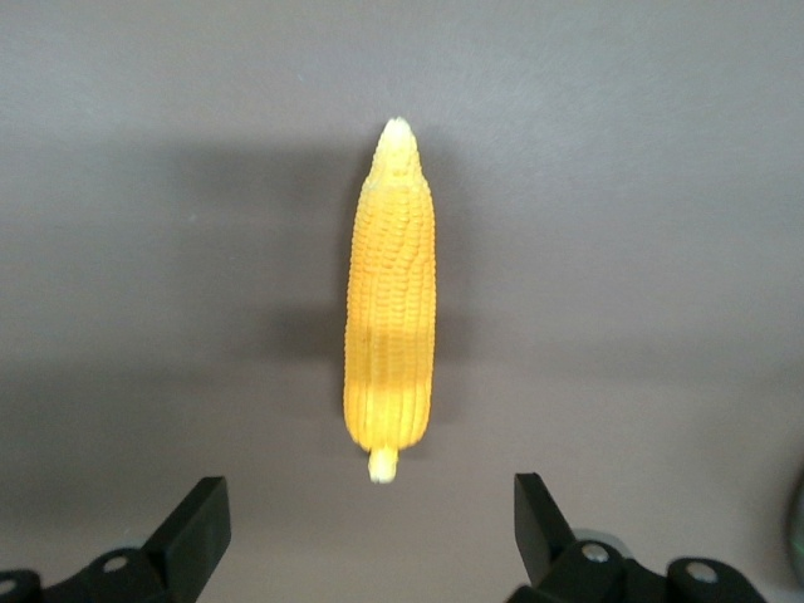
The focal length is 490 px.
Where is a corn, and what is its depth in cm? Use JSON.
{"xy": [392, 269], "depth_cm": 24.3}
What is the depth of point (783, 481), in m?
0.32
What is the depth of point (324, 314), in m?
0.29
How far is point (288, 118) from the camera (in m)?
0.26
